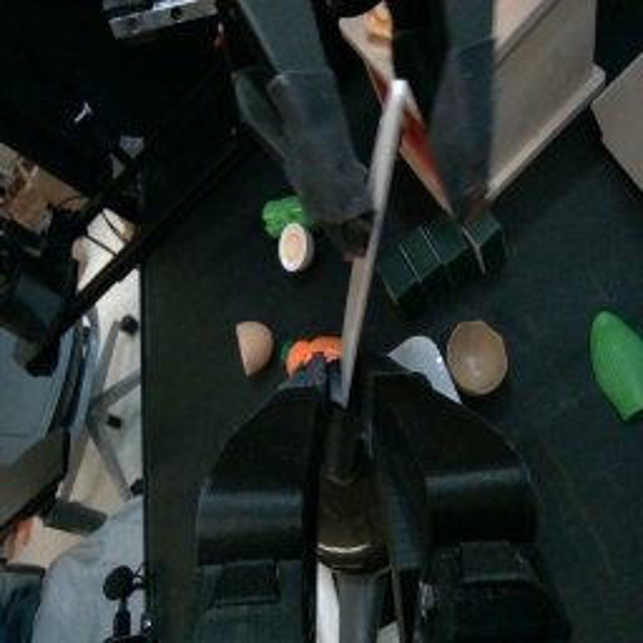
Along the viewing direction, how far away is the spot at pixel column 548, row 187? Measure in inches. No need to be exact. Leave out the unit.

13

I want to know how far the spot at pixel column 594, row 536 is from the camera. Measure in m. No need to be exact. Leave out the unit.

0.24

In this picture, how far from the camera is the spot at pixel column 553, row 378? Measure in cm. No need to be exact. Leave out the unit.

28

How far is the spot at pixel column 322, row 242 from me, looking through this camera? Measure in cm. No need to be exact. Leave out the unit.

44

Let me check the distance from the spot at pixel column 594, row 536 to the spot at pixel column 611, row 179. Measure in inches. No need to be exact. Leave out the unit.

8

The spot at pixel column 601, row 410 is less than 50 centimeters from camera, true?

Yes.

